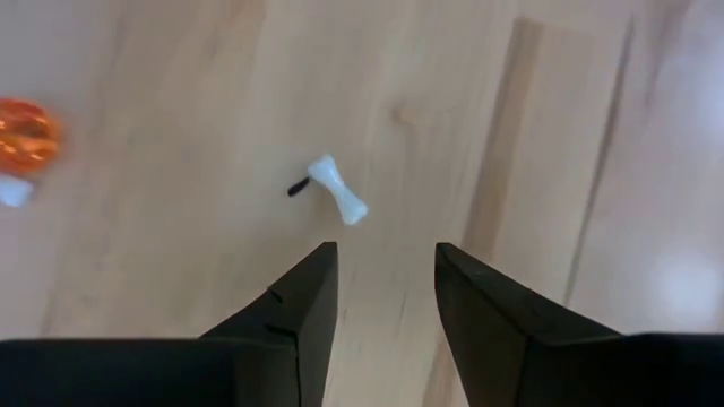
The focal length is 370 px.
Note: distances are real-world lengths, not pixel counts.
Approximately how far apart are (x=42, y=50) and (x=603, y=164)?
200mm

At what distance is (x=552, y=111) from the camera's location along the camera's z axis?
0.444ft

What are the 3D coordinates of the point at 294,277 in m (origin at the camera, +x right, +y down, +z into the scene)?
(-0.014, 0.017, 0.081)

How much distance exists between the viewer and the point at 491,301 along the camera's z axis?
72mm

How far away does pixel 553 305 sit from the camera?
6.9cm

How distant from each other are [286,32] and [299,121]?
3.1 cm

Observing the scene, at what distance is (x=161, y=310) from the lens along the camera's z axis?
0.406ft

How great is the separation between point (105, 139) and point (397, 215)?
102mm

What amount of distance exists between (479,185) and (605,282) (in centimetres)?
6.2

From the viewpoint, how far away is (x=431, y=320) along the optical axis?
132mm

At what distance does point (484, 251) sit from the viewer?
0.438 ft

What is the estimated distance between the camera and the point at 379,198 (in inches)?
5.11

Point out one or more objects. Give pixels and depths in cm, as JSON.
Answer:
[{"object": "small white plastic bone", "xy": [338, 189], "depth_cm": 12.6}]

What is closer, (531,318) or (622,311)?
(531,318)

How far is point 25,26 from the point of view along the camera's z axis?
0.119 metres

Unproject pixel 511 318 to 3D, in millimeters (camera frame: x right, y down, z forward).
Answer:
(27, 21, 65)

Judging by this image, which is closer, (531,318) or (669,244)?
(531,318)
